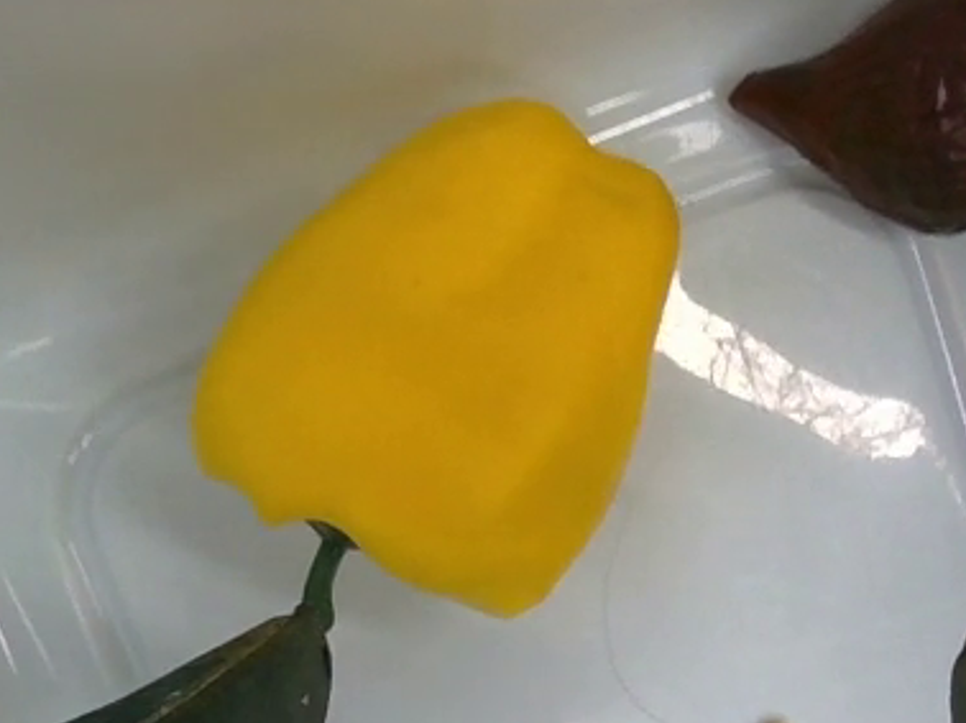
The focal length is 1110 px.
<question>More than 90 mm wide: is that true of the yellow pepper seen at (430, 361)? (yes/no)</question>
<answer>No</answer>
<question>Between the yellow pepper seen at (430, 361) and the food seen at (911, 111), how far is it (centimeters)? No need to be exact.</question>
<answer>It's about 11 cm.</answer>
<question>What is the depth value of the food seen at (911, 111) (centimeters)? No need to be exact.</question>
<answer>Close to 21 cm.</answer>
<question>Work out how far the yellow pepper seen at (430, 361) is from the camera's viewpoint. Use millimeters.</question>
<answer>That's 178 mm.</answer>
